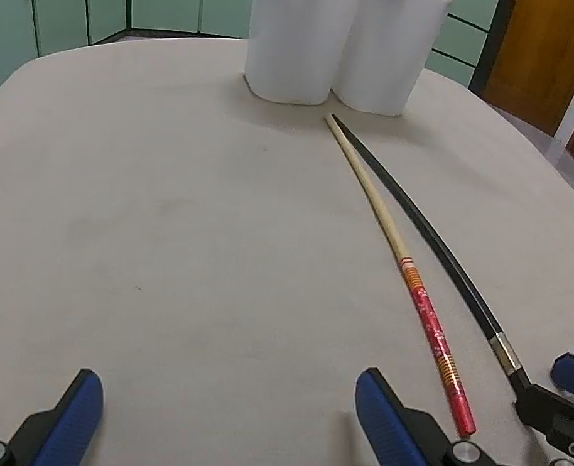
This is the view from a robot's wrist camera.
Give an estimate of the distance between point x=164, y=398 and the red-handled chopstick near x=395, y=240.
Around 13.2 cm, point to point.
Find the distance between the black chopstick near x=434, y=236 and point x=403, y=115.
Estimated: 16.8 cm.
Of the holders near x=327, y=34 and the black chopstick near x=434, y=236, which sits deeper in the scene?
I'd go with the holders.
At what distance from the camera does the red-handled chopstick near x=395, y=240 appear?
About 19.1 cm.
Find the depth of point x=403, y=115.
Somewhere near 32.9 cm.
